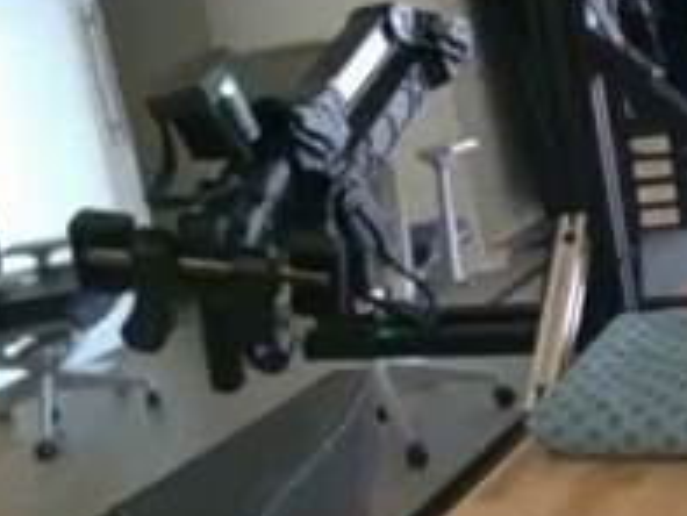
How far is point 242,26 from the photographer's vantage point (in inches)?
193.28

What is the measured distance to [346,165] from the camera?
2.894 ft

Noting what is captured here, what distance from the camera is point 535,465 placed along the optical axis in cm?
65.7

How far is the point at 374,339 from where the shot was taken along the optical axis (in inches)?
38.57

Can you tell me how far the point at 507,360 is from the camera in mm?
891

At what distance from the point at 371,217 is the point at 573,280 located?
18.8 centimetres

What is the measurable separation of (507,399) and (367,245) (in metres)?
0.19

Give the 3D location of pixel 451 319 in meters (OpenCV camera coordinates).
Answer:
(0.093, 0.051, 0.958)

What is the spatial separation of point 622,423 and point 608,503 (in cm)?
6.9

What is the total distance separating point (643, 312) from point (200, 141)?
34.8 cm

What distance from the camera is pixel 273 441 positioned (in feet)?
0.30

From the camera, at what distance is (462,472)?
2.208 ft

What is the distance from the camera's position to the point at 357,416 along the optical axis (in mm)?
96

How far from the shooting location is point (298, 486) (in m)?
0.08

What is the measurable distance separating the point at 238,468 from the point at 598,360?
65.3cm

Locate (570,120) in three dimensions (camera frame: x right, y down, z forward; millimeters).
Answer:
(161, -98, 792)

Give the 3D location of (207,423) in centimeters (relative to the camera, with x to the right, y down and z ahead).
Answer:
(-39.3, 50.1, 359.2)
